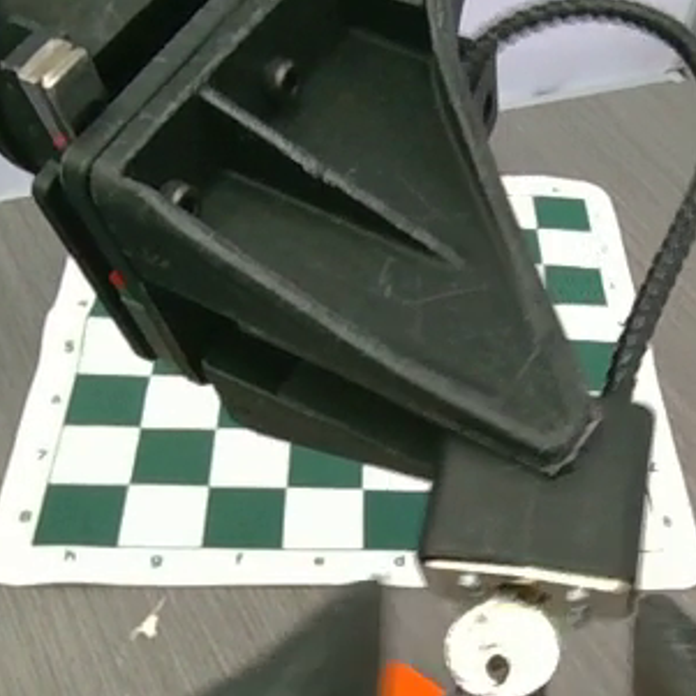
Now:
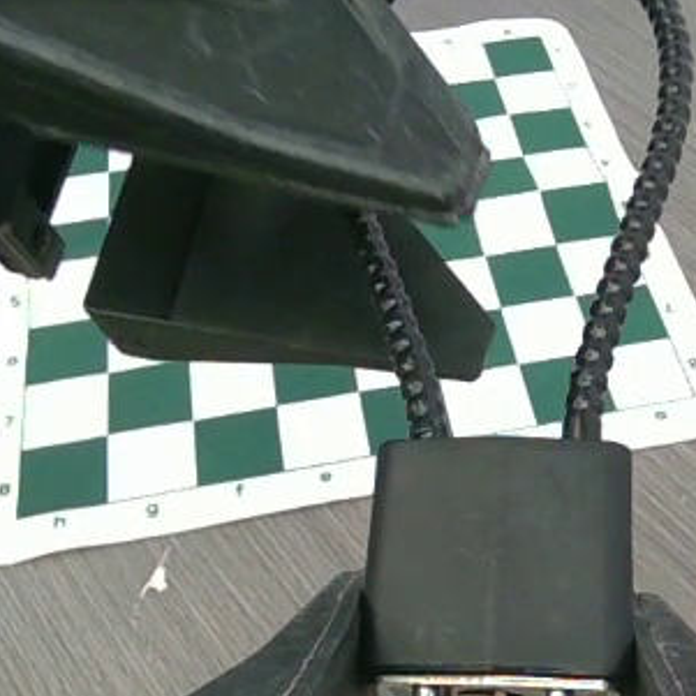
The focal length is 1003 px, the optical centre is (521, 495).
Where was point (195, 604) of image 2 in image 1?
[178, 654]
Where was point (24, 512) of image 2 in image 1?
[39, 540]
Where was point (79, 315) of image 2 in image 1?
[124, 370]
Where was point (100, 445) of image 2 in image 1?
[120, 492]
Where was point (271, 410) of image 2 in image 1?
[281, 490]
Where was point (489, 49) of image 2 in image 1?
[536, 202]
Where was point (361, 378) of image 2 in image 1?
[368, 476]
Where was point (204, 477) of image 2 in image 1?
[209, 540]
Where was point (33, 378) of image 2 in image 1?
[71, 419]
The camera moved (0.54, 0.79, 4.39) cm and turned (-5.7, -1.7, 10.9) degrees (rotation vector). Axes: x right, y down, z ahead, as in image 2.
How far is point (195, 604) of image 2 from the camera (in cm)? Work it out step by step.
In image 1: (178, 654)
Lens distortion: small
Without the rotation = (178, 654) rotated by (5.7, 1.7, -10.9) degrees = (241, 610)
Parallax in x = 241 - 195 = 46 px
Pixels from centre = 241 - 521 = -280 px
Depth = (focal length * move right - pixels from centre * move ahead) / parallax = (1003 * 0.54 - (-280) * 4.39) / 46 = (541.62 - (-1229.2)) / 46 = 1770.82 / 46 = 38.5 cm
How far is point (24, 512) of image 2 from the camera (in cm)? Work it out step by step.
In image 1: (39, 540)
Lens distortion: small
Without the rotation = (39, 540) rotated by (5.7, 1.7, -10.9) degrees = (84, 527)
Parallax in x = 84 - 24 = 60 px
Pixels from centre = 84 - 521 = -437 px
Depth = (focal length * move right - pixels from centre * move ahead) / parallax = (1003 * 0.54 - (-437) * 4.39) / 60 = (541.62 - (-1918.43)) / 60 = 2460.05 / 60 = 41.0 cm
